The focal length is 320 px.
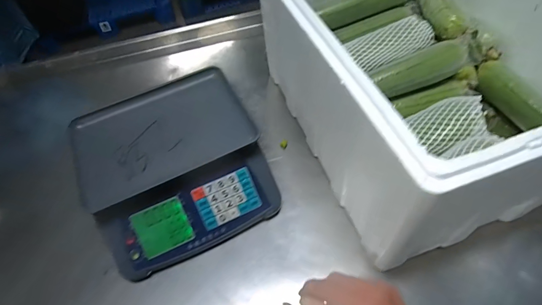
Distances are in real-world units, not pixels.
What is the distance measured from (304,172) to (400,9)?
41.1cm

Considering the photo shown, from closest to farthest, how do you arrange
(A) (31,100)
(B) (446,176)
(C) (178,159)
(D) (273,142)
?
(B) (446,176) → (C) (178,159) → (D) (273,142) → (A) (31,100)

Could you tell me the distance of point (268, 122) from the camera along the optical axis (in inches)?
32.29

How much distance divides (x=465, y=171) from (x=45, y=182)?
1086 mm

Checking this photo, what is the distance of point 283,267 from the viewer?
23.79 inches

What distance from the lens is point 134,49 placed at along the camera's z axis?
1000mm

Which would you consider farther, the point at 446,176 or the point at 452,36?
the point at 452,36

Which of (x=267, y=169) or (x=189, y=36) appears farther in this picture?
(x=189, y=36)

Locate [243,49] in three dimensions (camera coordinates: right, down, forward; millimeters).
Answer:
(-85, -318, 1003)

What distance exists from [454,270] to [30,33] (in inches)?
62.79

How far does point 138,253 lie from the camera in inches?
22.77

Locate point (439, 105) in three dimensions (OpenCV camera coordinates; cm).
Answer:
(30.0, -8.3, 57.9)

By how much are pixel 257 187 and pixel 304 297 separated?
0.301m

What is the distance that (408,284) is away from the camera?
0.570 m

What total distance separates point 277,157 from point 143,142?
291mm

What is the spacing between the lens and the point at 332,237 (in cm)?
62.4

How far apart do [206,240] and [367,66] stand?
1.471ft

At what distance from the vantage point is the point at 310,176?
0.715 meters

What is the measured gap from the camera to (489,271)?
0.576 metres

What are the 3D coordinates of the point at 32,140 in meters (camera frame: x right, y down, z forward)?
(-0.712, -0.037, 0.969)

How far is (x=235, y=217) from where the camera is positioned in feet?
2.024

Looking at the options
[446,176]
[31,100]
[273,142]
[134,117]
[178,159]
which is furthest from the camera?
[31,100]

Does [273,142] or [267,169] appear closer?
[267,169]
